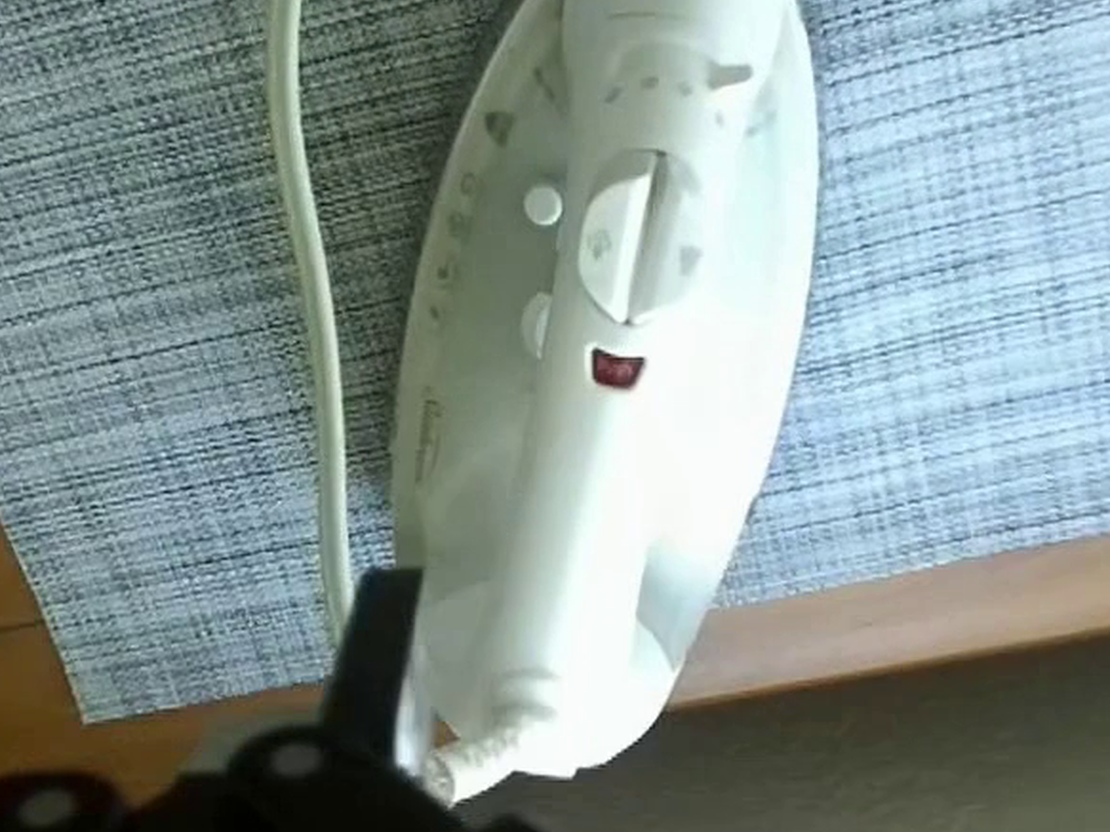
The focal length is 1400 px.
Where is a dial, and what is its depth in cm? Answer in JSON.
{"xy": [633, 238], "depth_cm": 28.6}
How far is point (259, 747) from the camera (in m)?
0.116
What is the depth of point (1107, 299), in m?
0.419
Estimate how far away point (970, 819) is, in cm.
51.8
